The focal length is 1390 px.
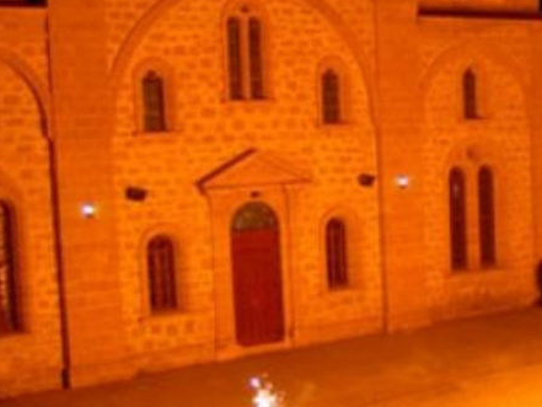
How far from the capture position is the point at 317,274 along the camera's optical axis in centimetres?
3109

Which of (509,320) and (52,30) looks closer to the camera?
(52,30)

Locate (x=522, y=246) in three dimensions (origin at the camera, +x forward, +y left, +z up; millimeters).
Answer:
(34641, -6310, -1069)

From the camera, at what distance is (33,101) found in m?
27.3

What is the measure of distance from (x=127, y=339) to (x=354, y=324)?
18.9ft

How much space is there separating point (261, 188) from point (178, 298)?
9.63 ft

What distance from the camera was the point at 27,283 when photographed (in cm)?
2727

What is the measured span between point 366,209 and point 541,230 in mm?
5553

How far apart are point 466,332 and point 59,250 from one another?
31.8 ft

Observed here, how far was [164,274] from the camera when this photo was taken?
29.3 meters

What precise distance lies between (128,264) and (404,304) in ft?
23.4

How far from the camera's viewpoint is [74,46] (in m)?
27.6

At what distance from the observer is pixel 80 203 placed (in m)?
27.7

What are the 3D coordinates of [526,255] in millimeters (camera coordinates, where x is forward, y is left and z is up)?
(34680, -6413, -1288)

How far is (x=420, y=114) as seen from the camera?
106 feet

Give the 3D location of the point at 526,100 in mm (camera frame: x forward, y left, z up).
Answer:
(34419, -6345, 2589)

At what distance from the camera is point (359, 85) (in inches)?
1243

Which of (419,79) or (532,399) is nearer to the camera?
(532,399)

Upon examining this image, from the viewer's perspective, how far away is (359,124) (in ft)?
104

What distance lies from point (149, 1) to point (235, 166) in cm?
377

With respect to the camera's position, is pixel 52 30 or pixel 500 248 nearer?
pixel 52 30
